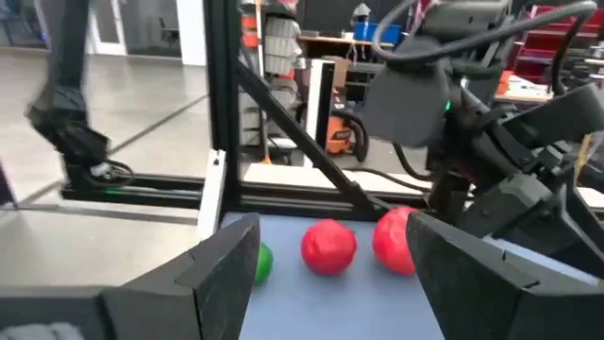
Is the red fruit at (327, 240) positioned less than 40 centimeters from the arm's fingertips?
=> yep
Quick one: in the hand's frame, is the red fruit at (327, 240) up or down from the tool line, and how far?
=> down: 14.2 centimeters
